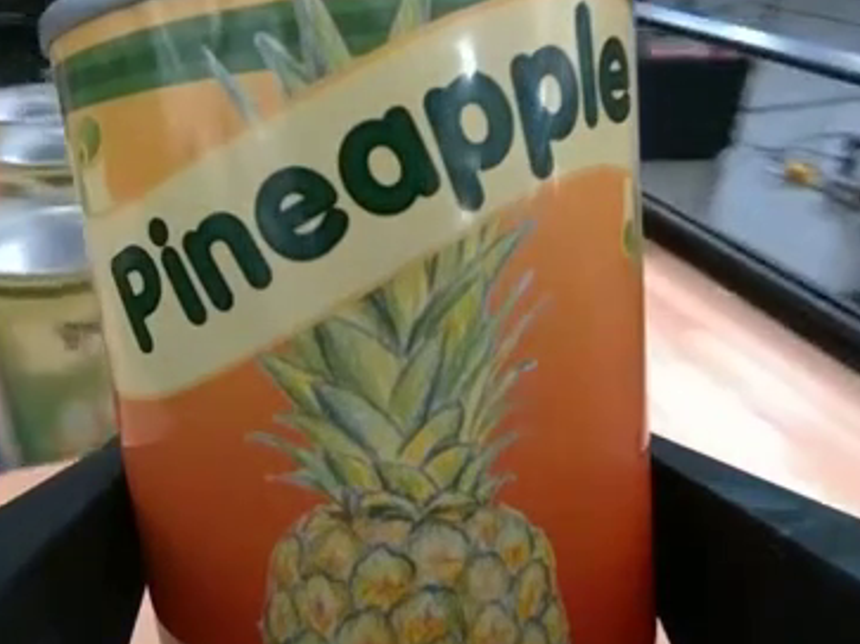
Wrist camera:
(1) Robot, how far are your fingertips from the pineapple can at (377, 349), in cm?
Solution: 4.2cm
